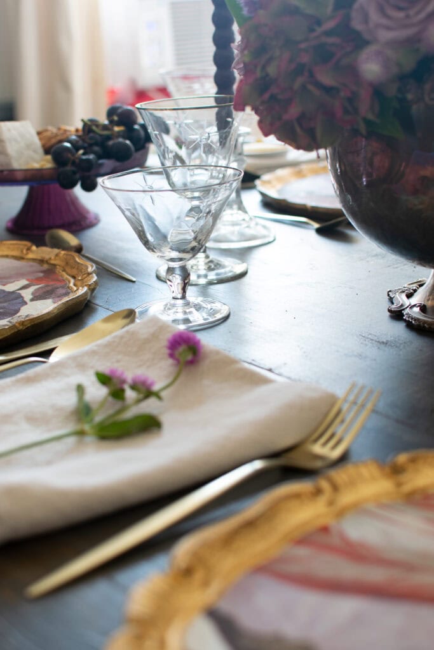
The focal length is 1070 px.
**Please tell me the depth of the gold spoon at (305, 220) as seen from the camera.**
Around 1052 millimetres

**Please tell me the depth of the crystal wine glass at (196, 146) as seen from the camera.**
Around 961 millimetres

**Please tell me the depth of the bunch of grapes as seen from the camera.**
Around 1045 millimetres

**Please tell me the depth of pixel (250, 532) as seen from the camera.**
Around 577 millimetres

